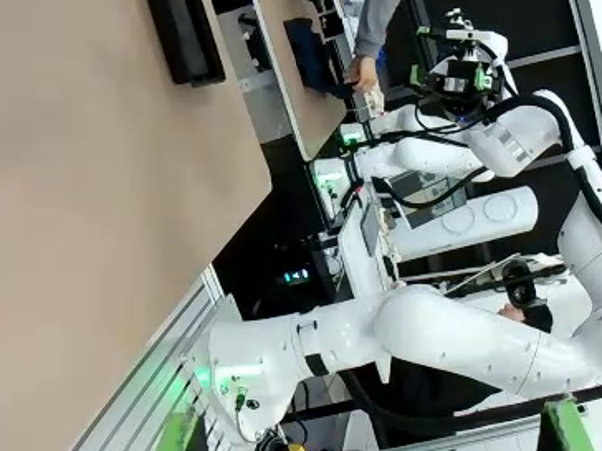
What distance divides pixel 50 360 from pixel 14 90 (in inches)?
8.71

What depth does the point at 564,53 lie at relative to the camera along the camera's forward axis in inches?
171.69

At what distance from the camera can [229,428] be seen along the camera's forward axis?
3.003 feet

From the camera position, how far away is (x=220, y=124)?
905mm

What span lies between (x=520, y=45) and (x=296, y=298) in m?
3.004

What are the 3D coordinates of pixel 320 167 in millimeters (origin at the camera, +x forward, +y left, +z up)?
(2029, -62, 197)

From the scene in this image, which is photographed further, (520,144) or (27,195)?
(520,144)

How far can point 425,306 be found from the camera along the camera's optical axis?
0.841m

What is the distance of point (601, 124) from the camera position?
14.644 ft

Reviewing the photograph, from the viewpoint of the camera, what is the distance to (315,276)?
9.208 ft

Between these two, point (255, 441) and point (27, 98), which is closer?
point (27, 98)

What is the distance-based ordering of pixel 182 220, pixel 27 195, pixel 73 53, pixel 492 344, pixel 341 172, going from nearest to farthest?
pixel 27 195
pixel 73 53
pixel 182 220
pixel 492 344
pixel 341 172

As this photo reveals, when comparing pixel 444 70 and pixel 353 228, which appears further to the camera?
pixel 353 228

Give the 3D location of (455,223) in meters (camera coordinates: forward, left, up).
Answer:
(3.896, -1.025, 0.015)

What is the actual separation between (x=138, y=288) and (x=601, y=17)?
15.053ft

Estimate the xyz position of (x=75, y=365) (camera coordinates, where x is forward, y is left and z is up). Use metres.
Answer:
(0.446, 0.181, -0.108)

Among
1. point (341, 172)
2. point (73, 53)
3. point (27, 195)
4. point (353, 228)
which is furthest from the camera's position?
point (353, 228)

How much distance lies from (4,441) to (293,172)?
1.690 metres

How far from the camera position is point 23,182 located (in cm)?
44.5

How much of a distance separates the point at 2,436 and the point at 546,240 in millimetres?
5164

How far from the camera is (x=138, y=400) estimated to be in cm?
75.4

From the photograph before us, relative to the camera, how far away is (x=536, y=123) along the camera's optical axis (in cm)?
92.4

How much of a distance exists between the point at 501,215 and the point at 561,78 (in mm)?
1506
